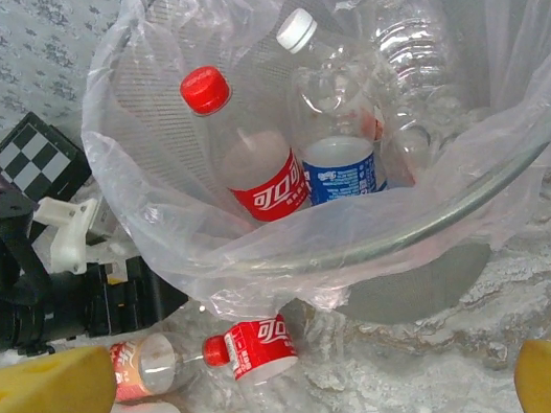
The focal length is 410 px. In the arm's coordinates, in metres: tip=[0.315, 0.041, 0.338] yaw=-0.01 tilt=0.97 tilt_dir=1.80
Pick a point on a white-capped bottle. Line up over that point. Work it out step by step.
White-capped bottle: pixel (337, 162)
Spot straight below the gripper: (430, 407)
Offset right in the picture ≈ -0.031 m
Offset up in the picture ≈ 0.157 m
Picture right, in the arm's axes = (cos(yaw), sin(yaw)) = (cos(-0.01), sin(-0.01)) = (1.000, -0.010)
Picture up, in the arm's axes = (-sin(yaw), cos(yaw)) = (0.010, 1.000)
Move = offset right * picture right + offset up * picture up = -0.031 * (1.000, -0.010) + 0.157 * (0.010, 1.000) = (-0.029, 0.157) m
Target = tip + move = (0.315, 0.041) + (-0.029, 0.157) = (0.286, 0.198) m
Length of the move = sqrt((-0.029)^2 + 0.157^2) = 0.160 m
Lined up already (within 0.02 m)? 0.160 >= 0.02, so no
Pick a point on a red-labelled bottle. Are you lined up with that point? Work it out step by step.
Red-labelled bottle: pixel (256, 157)
Spot straight below the gripper: (430, 407)
Offset right in the picture ≈ -0.088 m
Offset up in the picture ≈ 0.163 m
Picture right, in the arm's axes = (cos(yaw), sin(yaw)) = (cos(-0.01), sin(-0.01)) = (1.000, -0.010)
Picture up, in the arm's axes = (-sin(yaw), cos(yaw)) = (0.010, 1.000)
Move = offset right * picture right + offset up * picture up = -0.088 * (1.000, -0.010) + 0.163 * (0.010, 1.000) = (-0.086, 0.164) m
Target = tip + move = (0.315, 0.041) + (-0.086, 0.164) = (0.229, 0.205) m
Length of the move = sqrt((-0.086)^2 + 0.164^2) = 0.185 m
Lined up (within 0.02 m)? 0.185 >= 0.02, so no
